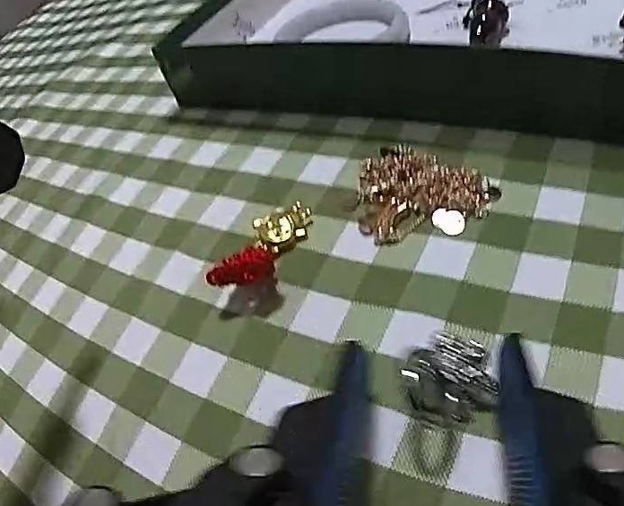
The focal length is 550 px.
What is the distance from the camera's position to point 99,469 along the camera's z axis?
14.4 cm

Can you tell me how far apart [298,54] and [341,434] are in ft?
0.50

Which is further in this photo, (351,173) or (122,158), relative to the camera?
(122,158)

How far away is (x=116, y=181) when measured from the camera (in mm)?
238

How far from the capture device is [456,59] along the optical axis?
6.70 inches

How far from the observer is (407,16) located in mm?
246

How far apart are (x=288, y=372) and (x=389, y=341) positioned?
29 mm

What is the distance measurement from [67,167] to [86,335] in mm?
120

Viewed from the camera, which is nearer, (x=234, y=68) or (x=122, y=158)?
(x=234, y=68)

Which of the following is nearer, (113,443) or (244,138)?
(113,443)

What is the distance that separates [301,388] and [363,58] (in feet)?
0.38

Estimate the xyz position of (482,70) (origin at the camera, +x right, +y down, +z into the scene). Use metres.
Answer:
(0.055, -0.061, 0.169)

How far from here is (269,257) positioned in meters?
0.16

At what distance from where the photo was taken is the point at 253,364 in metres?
0.15

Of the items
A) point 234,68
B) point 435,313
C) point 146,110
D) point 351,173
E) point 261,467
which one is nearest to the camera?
point 261,467

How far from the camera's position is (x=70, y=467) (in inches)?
5.80

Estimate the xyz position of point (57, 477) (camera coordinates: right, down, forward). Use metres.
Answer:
(-0.081, 0.068, 0.146)

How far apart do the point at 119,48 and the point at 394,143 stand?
0.838 ft

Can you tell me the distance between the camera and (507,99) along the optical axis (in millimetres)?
174

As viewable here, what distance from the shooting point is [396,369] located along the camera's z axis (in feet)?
0.45

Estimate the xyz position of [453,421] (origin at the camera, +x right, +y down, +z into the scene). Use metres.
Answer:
(0.032, 0.041, 0.124)

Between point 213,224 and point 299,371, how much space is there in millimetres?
73

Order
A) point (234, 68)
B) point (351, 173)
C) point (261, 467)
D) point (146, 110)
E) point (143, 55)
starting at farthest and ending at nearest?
point (143, 55) > point (146, 110) > point (234, 68) > point (351, 173) > point (261, 467)
